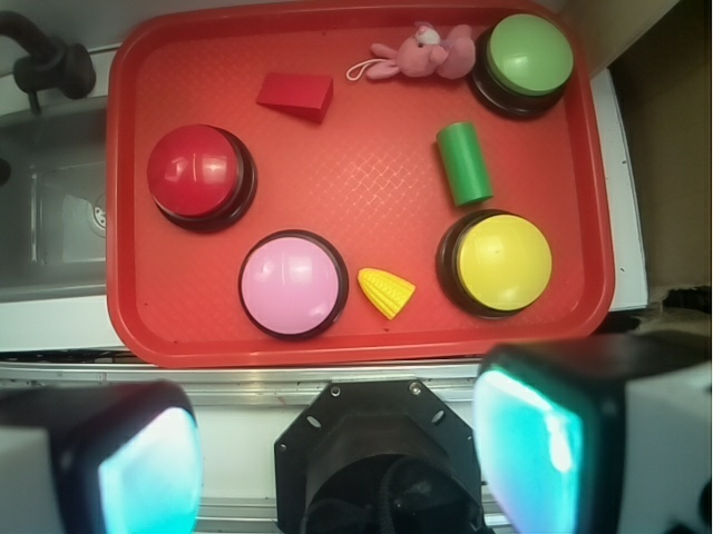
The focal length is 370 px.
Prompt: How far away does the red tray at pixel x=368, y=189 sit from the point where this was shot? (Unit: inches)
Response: about 11.9 in

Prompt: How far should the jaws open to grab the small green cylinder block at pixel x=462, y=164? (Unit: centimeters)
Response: about 3.0 cm

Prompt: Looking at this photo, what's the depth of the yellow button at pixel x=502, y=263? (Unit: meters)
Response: about 0.262 m

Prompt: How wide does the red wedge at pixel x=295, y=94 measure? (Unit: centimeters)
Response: about 3.2 cm

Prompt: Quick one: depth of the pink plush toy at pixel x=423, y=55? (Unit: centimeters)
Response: about 28.2 cm

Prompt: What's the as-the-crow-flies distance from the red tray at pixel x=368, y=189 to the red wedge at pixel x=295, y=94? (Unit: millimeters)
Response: about 98 mm

